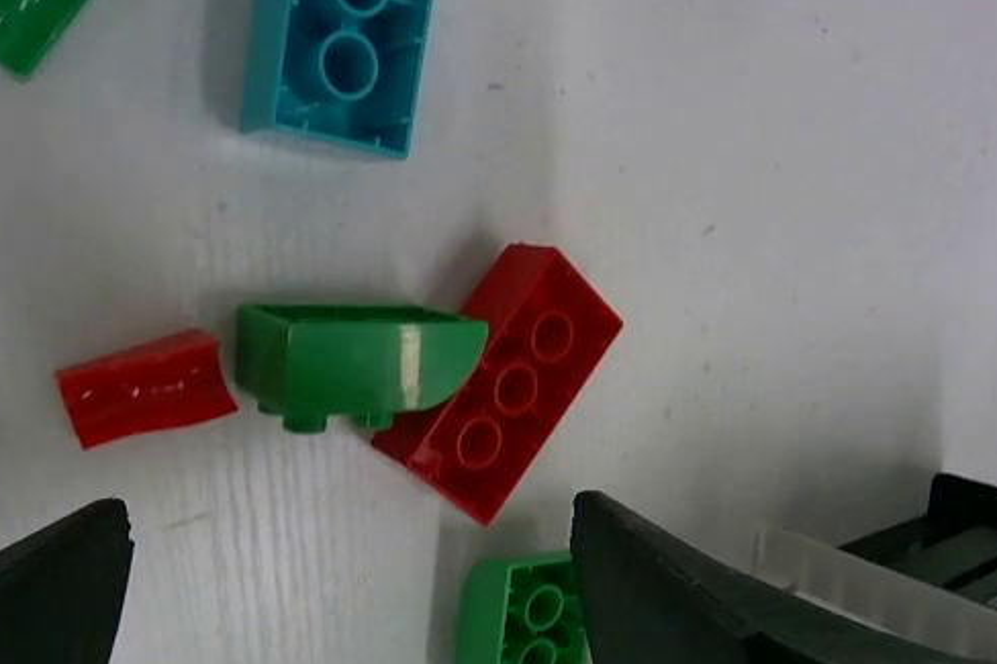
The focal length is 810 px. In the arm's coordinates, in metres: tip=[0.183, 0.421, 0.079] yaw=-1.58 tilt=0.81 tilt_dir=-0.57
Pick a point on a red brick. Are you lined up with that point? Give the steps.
Red brick: pixel (505, 403)
Spot straight below the gripper: (252, 450)
Error right in the picture: about 0.059 m
Error up in the picture: about 0.009 m
Picture right, in the arm's axes = (cos(yaw), sin(yaw)) = (cos(-1.58), sin(-1.58)) = (-0.009, -1.000)
Picture up, in the arm's axes = (-sin(yaw), cos(yaw)) = (1.000, -0.009)
Move = error right * picture right + error up * picture up = 0.059 * (-0.009, -1.000) + 0.009 * (1.000, -0.009) = (0.008, -0.059) m
New position = tip + move = (0.183, 0.421) + (0.008, -0.059) = (0.191, 0.362) m
Distance to move = sqrt(0.008^2 + (-0.059)^2) = 0.060 m
Lined up (within 0.02 m)? 0.060 >= 0.02, so no
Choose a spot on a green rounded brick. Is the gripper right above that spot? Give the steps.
Green rounded brick: pixel (352, 362)
Spot straight below the gripper: (252, 450)
Error right in the picture: about 0.010 m
Error up in the picture: about 0.025 m
Picture right, in the arm's axes = (cos(yaw), sin(yaw)) = (cos(-1.58), sin(-1.58)) = (-0.009, -1.000)
Picture up, in the arm's axes = (-sin(yaw), cos(yaw)) = (1.000, -0.009)
Move = error right * picture right + error up * picture up = 0.010 * (-0.009, -1.000) + 0.025 * (1.000, -0.009) = (0.025, -0.010) m
New position = tip + move = (0.183, 0.421) + (0.025, -0.010) = (0.208, 0.411) m
Distance to move = sqrt(0.025^2 + (-0.010)^2) = 0.027 m
Lined up (within 0.02 m)? 0.027 >= 0.02, so no
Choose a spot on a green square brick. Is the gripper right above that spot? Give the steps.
Green square brick: pixel (528, 638)
Spot straight below the gripper: (252, 450)
Error right in the picture: about 0.069 m
Error up in the picture: about -0.058 m
Picture right, in the arm's axes = (cos(yaw), sin(yaw)) = (cos(-1.58), sin(-1.58)) = (-0.009, -1.000)
Picture up, in the arm's axes = (-sin(yaw), cos(yaw)) = (1.000, -0.009)
Move = error right * picture right + error up * picture up = 0.069 * (-0.009, -1.000) + (-0.058) * (1.000, -0.009) = (-0.059, -0.068) m
New position = tip + move = (0.183, 0.421) + (-0.059, -0.068) = (0.124, 0.353) m
Distance to move = sqrt((-0.059)^2 + (-0.068)^2) = 0.090 m
Lined up (within 0.02 m)? 0.090 >= 0.02, so no
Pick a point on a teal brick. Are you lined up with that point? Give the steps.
Teal brick: pixel (344, 25)
Spot straight below the gripper: (252, 450)
Error right in the picture: about 0.014 m
Error up in the picture: about 0.091 m
Picture right, in the arm's axes = (cos(yaw), sin(yaw)) = (cos(-1.58), sin(-1.58)) = (-0.009, -1.000)
Picture up, in the arm's axes = (-sin(yaw), cos(yaw)) = (1.000, -0.009)
Move = error right * picture right + error up * picture up = 0.014 * (-0.009, -1.000) + 0.091 * (1.000, -0.009) = (0.091, -0.015) m
New position = tip + move = (0.183, 0.421) + (0.091, -0.015) = (0.274, 0.406) m
Distance to move = sqrt(0.091^2 + (-0.015)^2) = 0.092 m
Lined up (within 0.02 m)? 0.092 >= 0.02, so no
